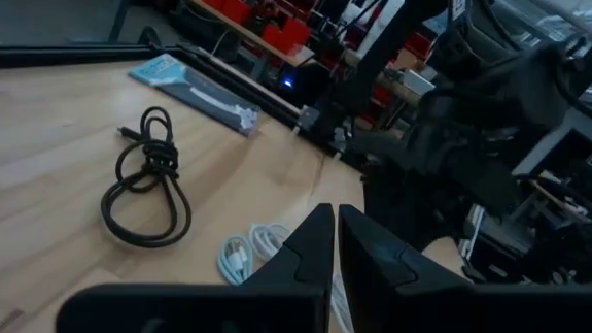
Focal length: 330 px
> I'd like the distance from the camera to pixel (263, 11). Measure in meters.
2.511 meters
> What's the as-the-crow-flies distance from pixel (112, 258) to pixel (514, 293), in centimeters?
29.2 centimeters
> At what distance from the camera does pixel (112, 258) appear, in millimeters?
266 millimeters
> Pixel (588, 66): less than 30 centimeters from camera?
no
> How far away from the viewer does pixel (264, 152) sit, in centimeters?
59.1 centimeters
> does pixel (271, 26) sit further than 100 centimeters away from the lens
yes
